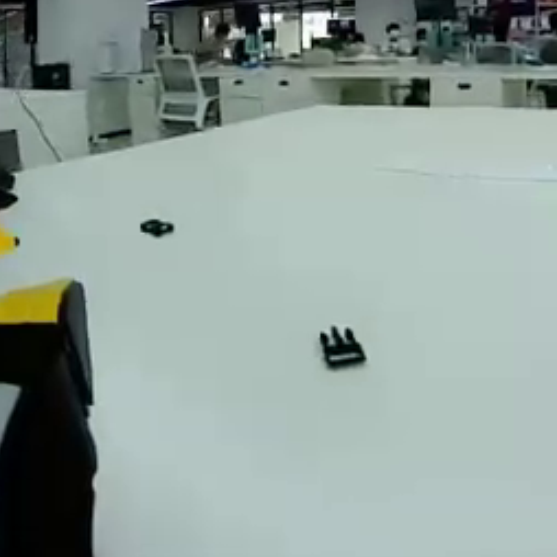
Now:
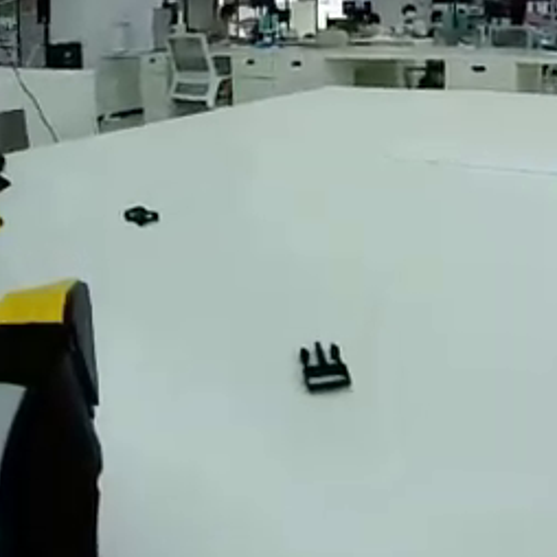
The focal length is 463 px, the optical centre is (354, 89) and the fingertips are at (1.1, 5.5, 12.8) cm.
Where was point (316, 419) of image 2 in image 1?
[320, 419]
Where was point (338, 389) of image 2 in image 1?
[354, 366]
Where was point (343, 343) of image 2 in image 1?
[355, 330]
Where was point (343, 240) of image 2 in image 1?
[346, 243]
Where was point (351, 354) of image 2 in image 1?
[364, 340]
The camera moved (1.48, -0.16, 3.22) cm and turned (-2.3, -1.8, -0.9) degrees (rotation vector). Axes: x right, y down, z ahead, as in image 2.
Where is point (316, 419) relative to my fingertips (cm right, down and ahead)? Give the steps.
Same point in image 1: (320, 419)
Lens distortion: too large to triangulate
Depth by eye: about 15.5 cm
Right of the camera: about -1.5 cm
Down from the camera: about 13.7 cm
Offset = (right, down, depth) - fingertips = (-1.5, 13.7, 15.5) - (1.1, 5.5, 12.8) = (-2.6, 8.2, 2.7) cm
Between the fingers? no
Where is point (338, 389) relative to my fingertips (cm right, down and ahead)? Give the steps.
Same point in image 1: (354, 366)
Lens distortion: too large to triangulate
Depth by eye: about 17.6 cm
Right of the camera: about -0.7 cm
Down from the camera: about 13.5 cm
Offset = (right, down, depth) - fingertips = (-0.7, 13.5, 17.6) - (1.1, 5.5, 12.8) = (-1.8, 8.0, 4.8) cm
Between the fingers? no
